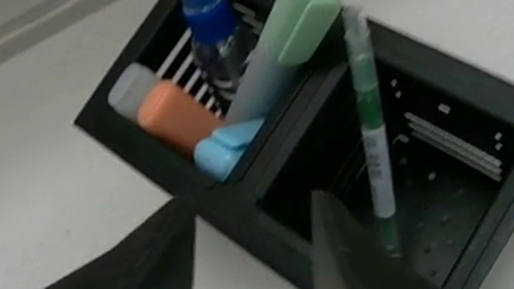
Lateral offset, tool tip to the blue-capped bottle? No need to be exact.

2 centimeters to the left.

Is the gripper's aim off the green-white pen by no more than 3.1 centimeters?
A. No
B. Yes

A.

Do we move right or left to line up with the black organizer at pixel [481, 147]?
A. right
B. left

A.

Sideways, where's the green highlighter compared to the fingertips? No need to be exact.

2 centimeters to the right.

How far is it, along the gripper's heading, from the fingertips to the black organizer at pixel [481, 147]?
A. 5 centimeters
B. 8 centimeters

B.

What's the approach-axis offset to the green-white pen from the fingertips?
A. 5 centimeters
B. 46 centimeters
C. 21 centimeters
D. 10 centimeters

D.

